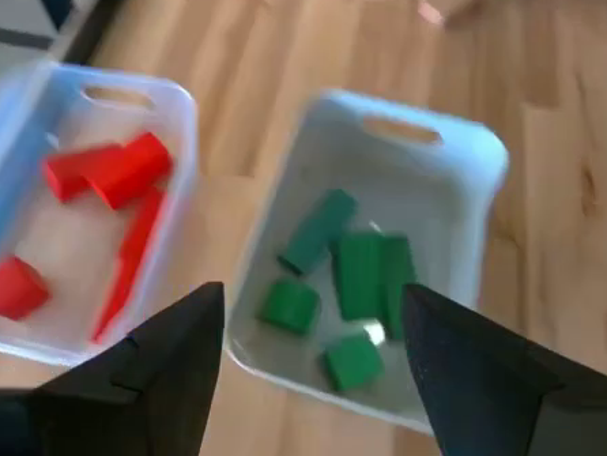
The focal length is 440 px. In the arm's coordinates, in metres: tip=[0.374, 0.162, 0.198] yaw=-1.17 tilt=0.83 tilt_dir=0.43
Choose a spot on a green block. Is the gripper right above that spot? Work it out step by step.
Green block: pixel (323, 225)
Spot straight below the gripper: (304, 402)
Offset right in the image ≈ 0.017 m
Offset up in the image ≈ 0.123 m
Image right, in the arm's axes = (cos(yaw), sin(yaw)) = (cos(-1.17), sin(-1.17)) = (0.390, -0.921)
Image up, in the arm's axes = (-sin(yaw), cos(yaw)) = (0.921, 0.390)
Move = offset right × image right + offset up × image up = 0.017 × (0.390, -0.921) + 0.123 × (0.921, 0.390) = (0.120, 0.032) m
Goal = tip + move = (0.374, 0.162) + (0.120, 0.032) = (0.494, 0.194) m
Distance to move = √(0.120² + 0.032²) = 0.124 m
Lined up (within 0.02 m)? 0.124 ≥ 0.02, so no
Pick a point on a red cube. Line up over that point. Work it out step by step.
Red cube: pixel (11, 285)
Spot straight below the gripper: (304, 402)
Offset right in the image ≈ -0.196 m
Offset up in the image ≈ 0.069 m
Image right, in the arm's axes = (cos(yaw), sin(yaw)) = (cos(-1.17), sin(-1.17)) = (0.390, -0.921)
Image up, in the arm's axes = (-sin(yaw), cos(yaw)) = (0.921, 0.390)
Move = offset right × image right + offset up × image up = -0.196 × (0.390, -0.921) + 0.069 × (0.921, 0.390) = (-0.013, 0.207) m
Goal = tip + move = (0.374, 0.162) + (-0.013, 0.207) = (0.361, 0.369) m
Distance to move = √((-0.013)² + 0.207²) = 0.207 m
Already lined up (within 0.02 m)? 0.207 ≥ 0.02, so no
